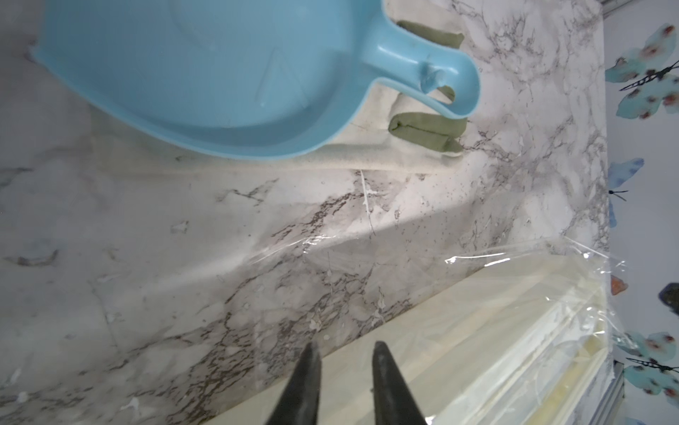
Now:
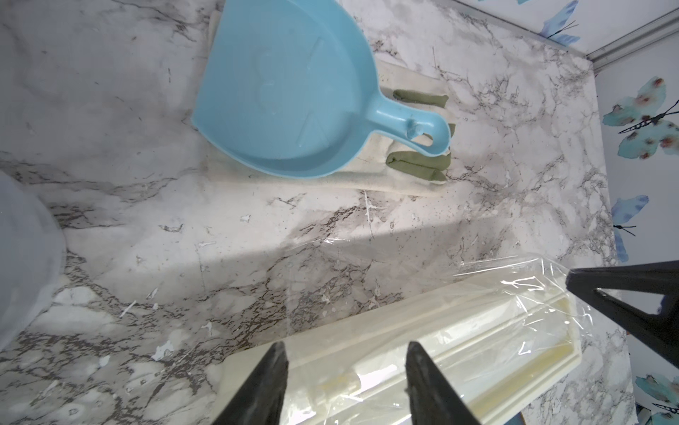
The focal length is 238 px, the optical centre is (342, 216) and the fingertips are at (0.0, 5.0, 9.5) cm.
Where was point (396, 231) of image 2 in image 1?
[402, 222]
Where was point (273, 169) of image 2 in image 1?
[217, 145]
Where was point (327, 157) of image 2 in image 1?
[307, 123]
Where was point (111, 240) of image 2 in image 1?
out of view
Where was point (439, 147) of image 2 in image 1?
[464, 105]
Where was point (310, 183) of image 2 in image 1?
[282, 164]
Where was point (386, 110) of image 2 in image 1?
[393, 47]
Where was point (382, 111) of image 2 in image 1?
[388, 49]
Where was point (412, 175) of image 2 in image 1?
[421, 146]
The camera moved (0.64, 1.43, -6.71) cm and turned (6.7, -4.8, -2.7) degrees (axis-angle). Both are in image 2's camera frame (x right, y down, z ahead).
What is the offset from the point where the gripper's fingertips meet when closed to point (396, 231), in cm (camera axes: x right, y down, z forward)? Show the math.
Match in image 1: (402, 222)
Lens distortion: small
With the camera's turn undone = (402, 222) rotated by (-6.7, 4.8, 2.7) degrees = (423, 254)
Disparity in x = 423 - 396 = 27 px
Pixels from centre = 423 - 342 = 81 px
Depth = (focal length × move right - pixels from centre × move ahead) / disparity = (238 × 0.64 - 81 × (-6.71)) / 27 = (152.32 - (-543.51)) / 27 = 695.83 / 27 = 25.8 cm
Right of the camera = (x - centre x) × depth / focal length = (396 - 342) × 25.8 / 238 = 5.9 cm
Down from the camera = (y - centre y) × depth / focal length = (231 - 216) × 25.8 / 238 = 1.6 cm
Offset = (right, down, depth) - fingertips = (5.9, 1.6, 25.8) - (0.0, 5.0, 9.5) = (5.9, -3.4, 16.3) cm
Between the fingers? no
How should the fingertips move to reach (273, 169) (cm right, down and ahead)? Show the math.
Match in image 1: (217, 145)
Lens distortion: small
With the camera's turn undone = (217, 145) rotated by (-6.7, 4.8, 2.7) degrees = (247, 172)
Disparity in x = 247 - 273 = -26 px
Pixels from centre = 247 - 342 = -95 px
Depth = (focal length × move right - pixels from centre × move ahead) / disparity = (238 × 0.64 - (-95) × (-6.71)) / (-26) = (152.32 - 637.45) / (-26) = -485.13 / (-26) = 18.7 cm
Right of the camera ≈ -5.4 cm
Down from the camera ≈ -3.4 cm
Offset = (right, down, depth) - fingertips = (-5.4, -3.4, 18.7) - (0.0, 5.0, 9.5) = (-5.4, -8.4, 9.2) cm
Between the fingers? no
